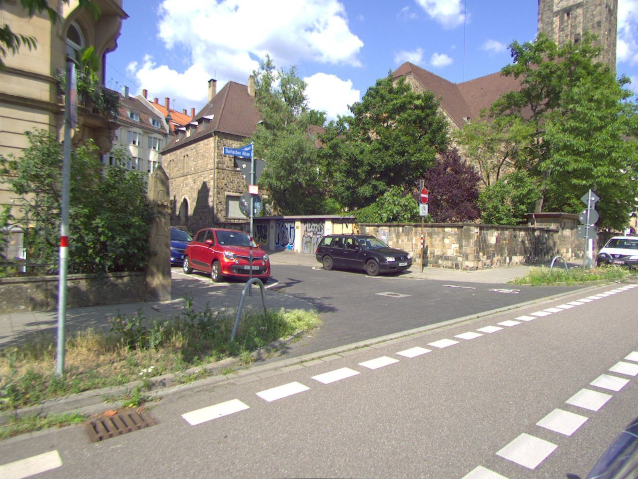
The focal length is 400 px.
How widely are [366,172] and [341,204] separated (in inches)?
195

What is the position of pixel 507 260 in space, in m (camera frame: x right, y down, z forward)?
(8.34, 0.89, 17.62)

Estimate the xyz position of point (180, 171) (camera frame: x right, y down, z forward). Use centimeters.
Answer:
(-1403, -656, 3979)

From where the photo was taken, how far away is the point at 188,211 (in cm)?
3808

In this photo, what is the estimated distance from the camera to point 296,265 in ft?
60.0

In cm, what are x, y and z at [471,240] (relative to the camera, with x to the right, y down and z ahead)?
(607, 2, 1586)

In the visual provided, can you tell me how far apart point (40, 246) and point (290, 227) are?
1881 centimetres

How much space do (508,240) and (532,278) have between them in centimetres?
507

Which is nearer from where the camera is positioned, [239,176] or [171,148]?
[239,176]

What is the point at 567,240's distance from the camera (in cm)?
2247

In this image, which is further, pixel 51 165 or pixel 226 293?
pixel 226 293

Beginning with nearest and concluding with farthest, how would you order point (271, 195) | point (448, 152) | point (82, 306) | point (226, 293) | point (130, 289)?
1. point (82, 306)
2. point (130, 289)
3. point (226, 293)
4. point (448, 152)
5. point (271, 195)

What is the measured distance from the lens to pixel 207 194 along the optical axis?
34788 mm

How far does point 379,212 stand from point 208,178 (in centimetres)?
1962

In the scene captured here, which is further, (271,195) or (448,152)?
(271,195)

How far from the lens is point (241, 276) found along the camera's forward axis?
11144 mm

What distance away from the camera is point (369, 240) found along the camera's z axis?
16843mm

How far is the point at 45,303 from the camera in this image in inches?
266

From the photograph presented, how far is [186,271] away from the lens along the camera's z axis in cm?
1316

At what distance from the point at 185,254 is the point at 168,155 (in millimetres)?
32541

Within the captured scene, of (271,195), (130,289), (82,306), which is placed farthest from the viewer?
(271,195)

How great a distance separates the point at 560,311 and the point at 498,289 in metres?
3.18

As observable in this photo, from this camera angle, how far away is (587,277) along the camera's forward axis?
13188 millimetres
